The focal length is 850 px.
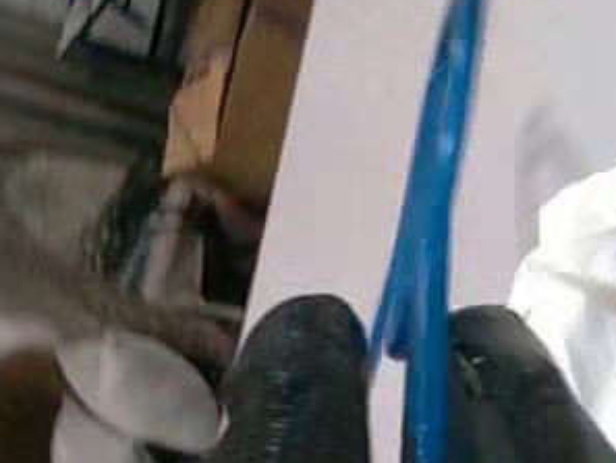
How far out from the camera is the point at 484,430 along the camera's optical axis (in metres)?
0.07

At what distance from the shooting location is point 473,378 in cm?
7.6

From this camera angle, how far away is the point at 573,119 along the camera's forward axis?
1.138 feet

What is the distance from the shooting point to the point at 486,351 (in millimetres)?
78

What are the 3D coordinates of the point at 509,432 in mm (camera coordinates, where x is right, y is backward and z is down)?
(17, -68, 17)

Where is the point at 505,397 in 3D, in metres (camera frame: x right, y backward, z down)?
(0.017, -0.072, 0.014)

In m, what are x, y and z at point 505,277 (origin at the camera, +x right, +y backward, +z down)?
(0.085, -0.359, 0.020)

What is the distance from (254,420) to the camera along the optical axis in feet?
0.23

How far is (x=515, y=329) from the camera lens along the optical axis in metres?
0.08

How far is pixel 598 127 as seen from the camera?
13.10 inches

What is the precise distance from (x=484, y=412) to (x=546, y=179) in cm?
29.7

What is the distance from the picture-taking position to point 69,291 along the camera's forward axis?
1.29 metres

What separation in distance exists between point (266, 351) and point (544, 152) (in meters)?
0.30

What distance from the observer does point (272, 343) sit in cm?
8.1
